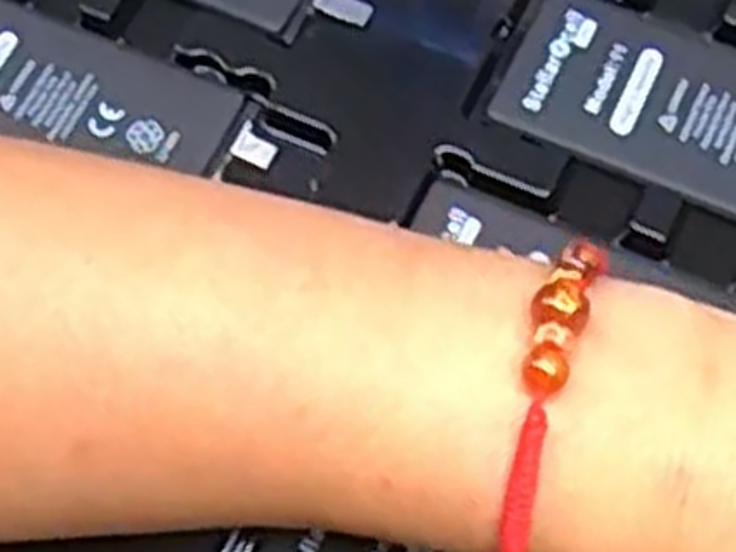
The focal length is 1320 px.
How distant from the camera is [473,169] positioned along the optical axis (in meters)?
0.31

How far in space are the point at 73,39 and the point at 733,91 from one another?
0.542 ft

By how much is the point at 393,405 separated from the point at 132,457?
0.156 ft

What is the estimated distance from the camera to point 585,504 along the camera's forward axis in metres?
0.22

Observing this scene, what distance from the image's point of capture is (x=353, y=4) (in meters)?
0.33

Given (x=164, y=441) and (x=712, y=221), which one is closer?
(x=164, y=441)

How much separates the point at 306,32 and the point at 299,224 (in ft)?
0.35

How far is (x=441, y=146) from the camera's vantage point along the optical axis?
1.011 ft

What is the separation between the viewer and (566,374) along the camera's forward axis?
0.702 ft

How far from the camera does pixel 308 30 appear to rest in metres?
0.33

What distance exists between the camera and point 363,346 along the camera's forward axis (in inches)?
8.77

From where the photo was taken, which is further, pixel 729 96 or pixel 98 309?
pixel 729 96

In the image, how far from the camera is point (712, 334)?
0.23m

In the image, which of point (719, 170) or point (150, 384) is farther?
point (719, 170)

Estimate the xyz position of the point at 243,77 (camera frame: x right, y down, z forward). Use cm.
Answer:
(-3.1, -4.9, 32.3)

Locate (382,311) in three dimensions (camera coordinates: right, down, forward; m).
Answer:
(0.003, 0.006, 0.223)

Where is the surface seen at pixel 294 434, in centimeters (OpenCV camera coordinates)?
(-1.2, 2.7, 22.4)

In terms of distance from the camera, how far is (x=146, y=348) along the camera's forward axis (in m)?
0.23

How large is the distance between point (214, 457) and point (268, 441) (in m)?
0.01

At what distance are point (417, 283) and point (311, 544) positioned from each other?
7.8 cm

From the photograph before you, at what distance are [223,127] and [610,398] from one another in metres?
0.14
